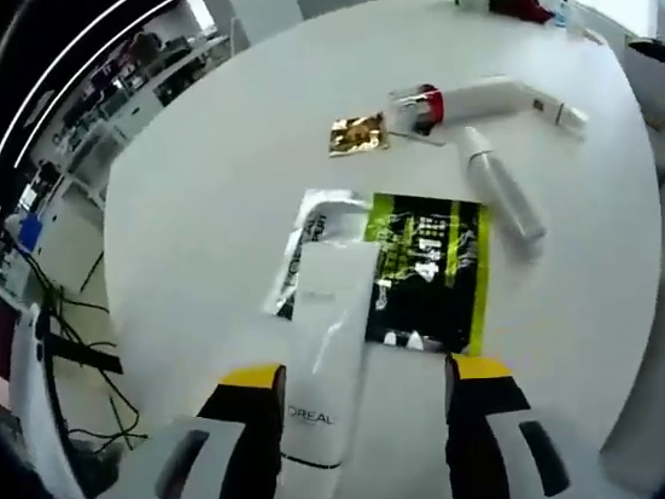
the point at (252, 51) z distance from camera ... 658mm
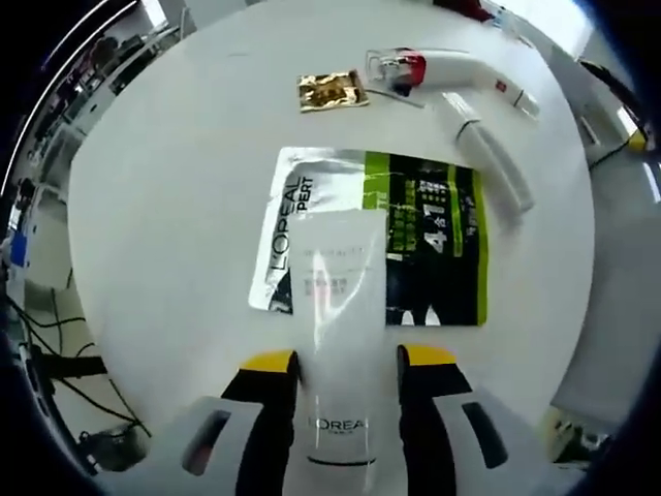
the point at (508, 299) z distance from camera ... 124mm
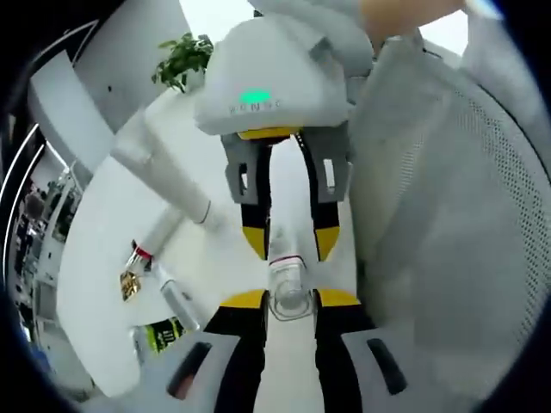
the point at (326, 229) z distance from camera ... 152mm
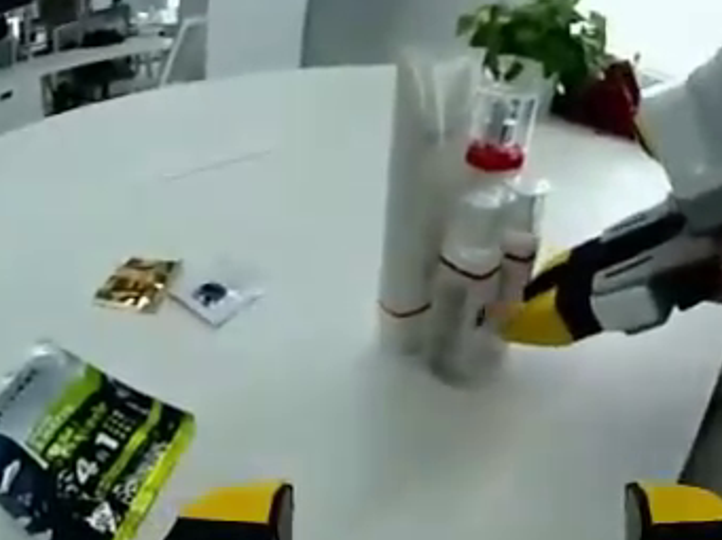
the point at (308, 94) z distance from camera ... 923mm
